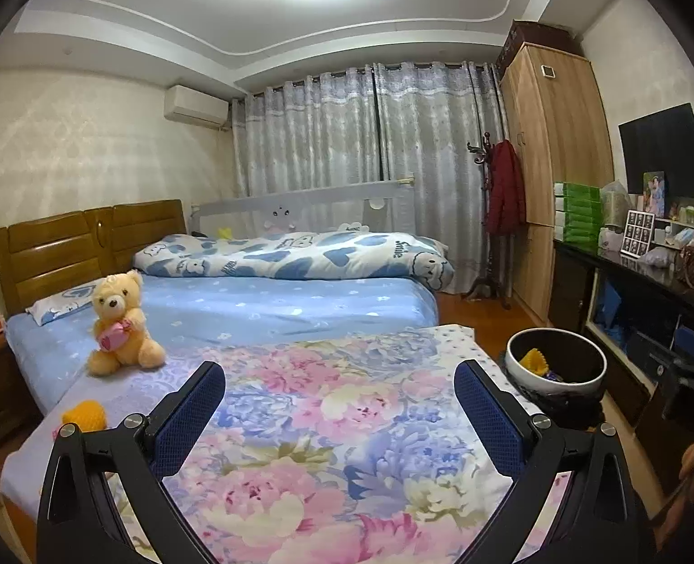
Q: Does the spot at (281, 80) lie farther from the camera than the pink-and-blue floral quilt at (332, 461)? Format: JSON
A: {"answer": true}
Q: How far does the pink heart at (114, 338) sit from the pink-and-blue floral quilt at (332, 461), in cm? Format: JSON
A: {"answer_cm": 47}
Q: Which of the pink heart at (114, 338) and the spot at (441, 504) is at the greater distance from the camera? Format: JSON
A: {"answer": "pink heart at (114, 338)"}
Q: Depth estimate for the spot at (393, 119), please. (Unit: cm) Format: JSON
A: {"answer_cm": 217}
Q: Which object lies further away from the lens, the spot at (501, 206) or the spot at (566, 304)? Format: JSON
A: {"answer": "spot at (501, 206)"}
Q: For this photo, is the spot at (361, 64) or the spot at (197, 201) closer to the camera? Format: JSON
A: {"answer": "spot at (361, 64)"}
